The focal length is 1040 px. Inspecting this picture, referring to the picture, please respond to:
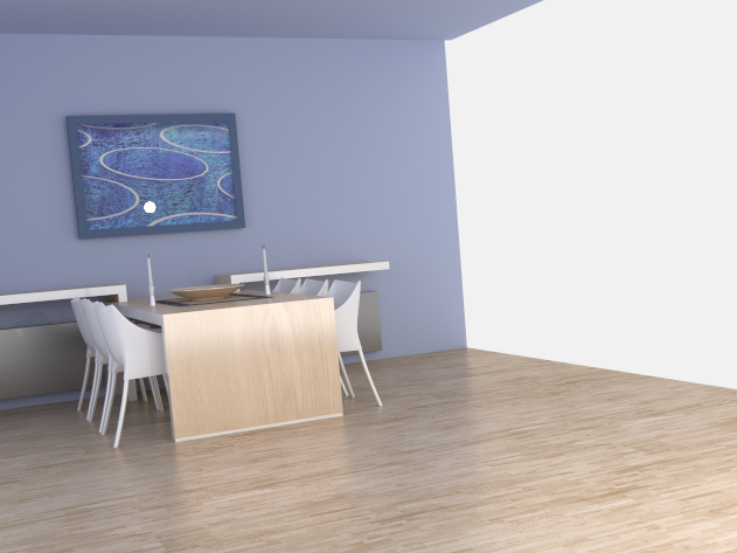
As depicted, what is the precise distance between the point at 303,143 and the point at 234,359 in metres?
3.05

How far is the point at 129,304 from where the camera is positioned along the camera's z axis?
7.20 metres

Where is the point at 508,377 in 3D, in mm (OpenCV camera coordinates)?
(987, 708, 7227)

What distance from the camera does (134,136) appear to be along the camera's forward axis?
803 centimetres

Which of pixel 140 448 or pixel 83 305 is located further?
pixel 83 305

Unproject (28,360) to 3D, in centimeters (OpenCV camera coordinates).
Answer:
(-246, 62, 775)

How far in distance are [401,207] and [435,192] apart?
35 centimetres

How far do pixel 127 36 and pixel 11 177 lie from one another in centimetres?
137

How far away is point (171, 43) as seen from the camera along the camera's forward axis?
8.20m

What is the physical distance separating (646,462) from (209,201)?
187 inches

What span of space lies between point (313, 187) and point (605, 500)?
5.20 metres

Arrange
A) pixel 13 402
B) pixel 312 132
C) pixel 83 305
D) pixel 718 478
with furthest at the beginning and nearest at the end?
1. pixel 312 132
2. pixel 13 402
3. pixel 83 305
4. pixel 718 478

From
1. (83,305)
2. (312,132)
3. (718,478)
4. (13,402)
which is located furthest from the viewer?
(312,132)

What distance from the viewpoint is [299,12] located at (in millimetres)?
7603

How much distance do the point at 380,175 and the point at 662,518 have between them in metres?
5.63

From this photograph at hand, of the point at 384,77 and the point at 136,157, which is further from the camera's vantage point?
the point at 384,77

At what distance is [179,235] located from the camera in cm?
823

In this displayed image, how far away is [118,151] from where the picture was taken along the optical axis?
799 centimetres

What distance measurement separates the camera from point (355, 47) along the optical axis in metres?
8.76

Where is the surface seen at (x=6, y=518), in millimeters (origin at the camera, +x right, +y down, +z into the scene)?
(-1522, 1023, 4483)

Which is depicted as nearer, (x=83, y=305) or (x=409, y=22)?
(x=83, y=305)

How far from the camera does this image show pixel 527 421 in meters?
5.56

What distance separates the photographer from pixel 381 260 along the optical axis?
8873 mm
